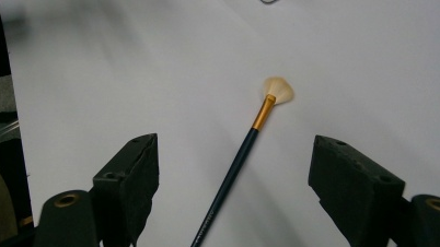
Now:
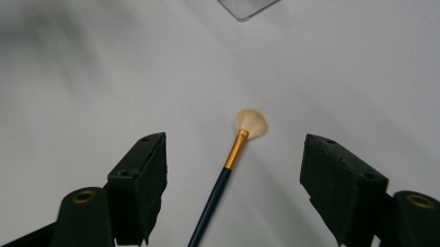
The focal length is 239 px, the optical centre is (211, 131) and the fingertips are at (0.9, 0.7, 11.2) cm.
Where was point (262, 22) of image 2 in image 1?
[288, 5]
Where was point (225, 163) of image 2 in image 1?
[252, 125]
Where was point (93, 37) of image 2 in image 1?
[134, 18]
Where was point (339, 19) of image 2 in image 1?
[365, 0]
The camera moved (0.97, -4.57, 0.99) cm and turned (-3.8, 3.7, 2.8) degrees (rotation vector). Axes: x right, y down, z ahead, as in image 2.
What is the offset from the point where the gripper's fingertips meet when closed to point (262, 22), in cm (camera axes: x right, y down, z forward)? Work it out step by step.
Same point in image 1: (288, 5)
Lens distortion: small
Corrected for the turn = (288, 5) rotated by (3.8, -3.7, -2.8) degrees = (267, -17)
Disparity in y = -17 - 22 = -39 px
Pixels from centre = -17 - 131 = -148 px
Depth = (focal length * move down - pixels from centre * move ahead) / disparity = (239 * (-4.57) - (-148) * 0.99) / (-39) = (-1092.23 - (-146.52)) / (-39) = -945.71 / (-39) = 24.2 cm
Right of the camera = (x - centre x) * depth / focal length = (262 - 211) * 24.2 / 239 = 5.2 cm
Down from the camera = (y - centre y) * depth / focal length = (22 - 131) * 24.2 / 239 = -11.0 cm
Offset = (right, down, depth) - fingertips = (5.2, -11.0, 24.2) - (0.9, 0.7, 11.2) = (4.3, -11.7, 13.0) cm
Would the fingertips close on that exact spot? no
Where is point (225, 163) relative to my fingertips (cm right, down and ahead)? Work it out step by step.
Same point in image 1: (252, 125)
Lens distortion: small
Corrected for the turn = (252, 125) rotated by (3.8, -3.7, -2.8) degrees = (236, 108)
Disparity in y = 108 - 163 = -55 px
Pixels from centre = 108 - 131 = -23 px
Depth = (focal length * move down - pixels from centre * move ahead) / disparity = (239 * (-4.57) - (-23) * 0.99) / (-55) = (-1092.23 - (-22.77)) / (-55) = -1069.46 / (-55) = 19.4 cm
Right of the camera = (x - centre x) * depth / focal length = (225 - 211) * 19.4 / 239 = 1.1 cm
Down from the camera = (y - centre y) * depth / focal length = (163 - 131) * 19.4 / 239 = 2.6 cm
Offset = (right, down, depth) - fingertips = (1.1, 2.6, 19.4) - (0.9, 0.7, 11.2) = (0.2, 1.9, 8.2) cm
Would the fingertips close on that exact spot? no
